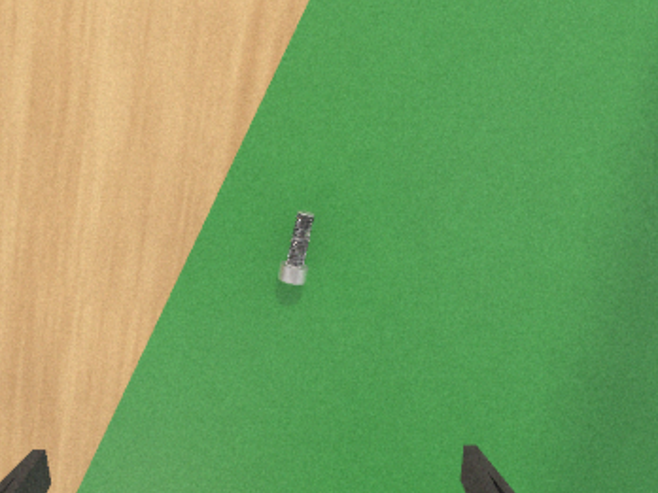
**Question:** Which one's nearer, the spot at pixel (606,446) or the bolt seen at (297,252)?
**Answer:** the bolt seen at (297,252)

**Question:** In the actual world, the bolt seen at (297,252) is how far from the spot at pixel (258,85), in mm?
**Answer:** 52 mm

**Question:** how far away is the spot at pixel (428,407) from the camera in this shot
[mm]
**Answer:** 203 mm

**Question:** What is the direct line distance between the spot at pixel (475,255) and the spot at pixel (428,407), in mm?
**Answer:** 57 mm

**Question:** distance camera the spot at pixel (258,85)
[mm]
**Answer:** 175 mm

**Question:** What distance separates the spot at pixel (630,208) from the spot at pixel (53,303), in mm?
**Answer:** 191 mm

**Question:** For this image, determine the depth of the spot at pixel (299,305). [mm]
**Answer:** 191 mm

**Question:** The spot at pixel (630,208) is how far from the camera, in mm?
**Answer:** 189 mm

